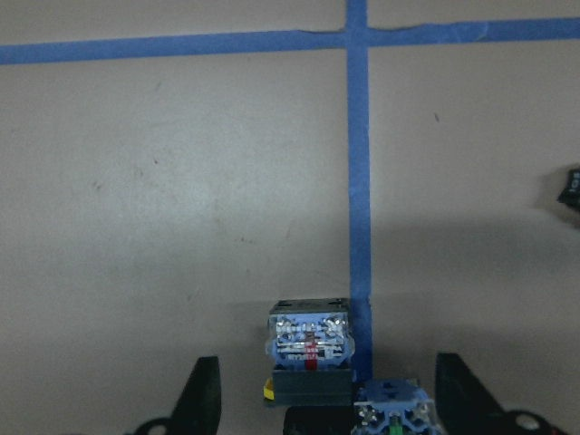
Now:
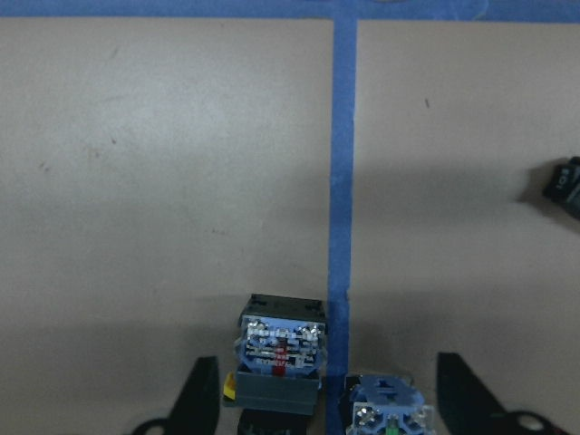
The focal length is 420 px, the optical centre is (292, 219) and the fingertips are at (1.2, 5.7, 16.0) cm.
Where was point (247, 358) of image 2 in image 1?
[280, 356]
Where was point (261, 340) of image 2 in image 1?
[289, 336]
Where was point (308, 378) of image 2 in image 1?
[340, 368]
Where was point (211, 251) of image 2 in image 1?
[240, 259]
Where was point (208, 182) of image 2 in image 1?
[238, 195]
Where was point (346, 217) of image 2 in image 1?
[365, 225]
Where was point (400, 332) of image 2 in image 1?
[421, 338]
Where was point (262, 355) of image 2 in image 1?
[292, 351]
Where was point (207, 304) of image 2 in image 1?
[238, 309]
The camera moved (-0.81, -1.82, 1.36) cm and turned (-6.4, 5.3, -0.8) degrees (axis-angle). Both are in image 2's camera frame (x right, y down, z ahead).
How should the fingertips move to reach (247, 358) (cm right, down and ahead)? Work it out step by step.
Same point in image 1: (280, 356)
Lens distortion: small
Without the rotation = (280, 356) rotated by (6.4, -5.3, 0.8) degrees = (240, 306)
Disparity in y = 306 - 358 = -52 px
Pixels from centre = 306 - 219 = 87 px
Depth = (focal length * move down - pixels from centre * move ahead) / disparity = (420 * (-1.82) - 87 * 1.36) / (-52) = (-764.4 - 118.32) / (-52) = -882.72 / (-52) = 17.0 cm
Right of the camera = (x - centre x) * depth / focal length = (247 - 292) * 17.0 / 420 = -1.8 cm
Down from the camera = (y - centre y) * depth / focal length = (358 - 219) * 17.0 / 420 = 5.6 cm
Offset = (right, down, depth) - fingertips = (-1.8, 5.6, 17.0) - (1.2, 5.7, 16.0) = (-3.0, -0.1, 1.0) cm
Between the fingers? maybe
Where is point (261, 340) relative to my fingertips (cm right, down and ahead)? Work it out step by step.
Same point in image 1: (289, 336)
Lens distortion: small
Without the rotation = (289, 336) rotated by (6.4, -5.3, 0.8) degrees = (249, 287)
Disparity in y = 287 - 340 = -53 px
Pixels from centre = 287 - 219 = 68 px
Depth = (focal length * move down - pixels from centre * move ahead) / disparity = (420 * (-1.82) - 68 * 1.36) / (-53) = (-764.4 - 92.48) / (-53) = -856.88 / (-53) = 16.2 cm
Right of the camera = (x - centre x) * depth / focal length = (261 - 292) * 16.2 / 420 = -1.2 cm
Down from the camera = (y - centre y) * depth / focal length = (340 - 219) * 16.2 / 420 = 4.7 cm
Offset = (right, down, depth) - fingertips = (-1.2, 4.7, 16.2) - (1.2, 5.7, 16.0) = (-2.4, -1.0, 0.2) cm
Between the fingers? maybe
